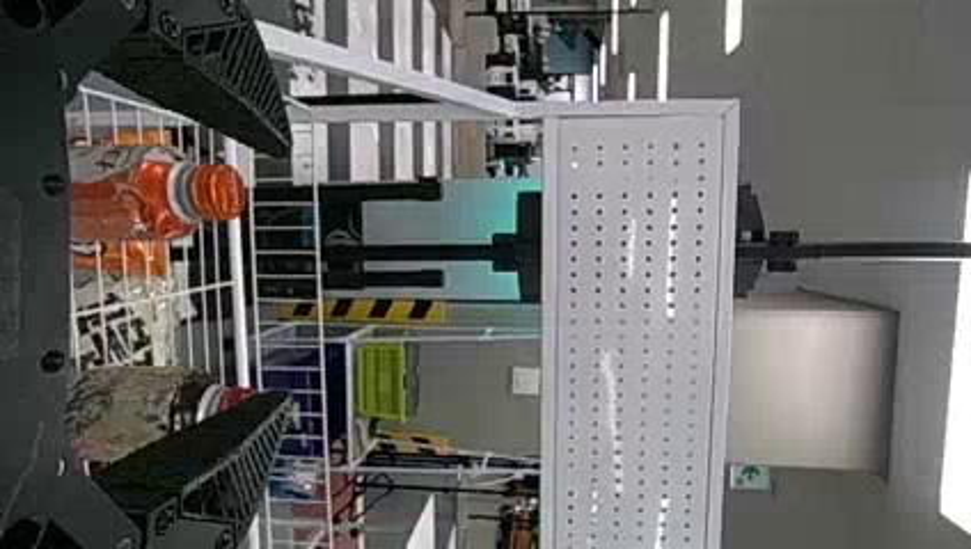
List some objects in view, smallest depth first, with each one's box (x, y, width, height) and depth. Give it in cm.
1. bottle with red cap: [69, 146, 178, 94], 30.2 cm
2. bottle with red cap: [64, 366, 192, 98], 32.3 cm
3. white perforated metal panel: [543, 117, 192, 432], 50.8 cm
4. green plastic crate: [357, 343, 53, 80], 197.7 cm
5. green exit sign: [731, 464, 41, 28], 301.1 cm

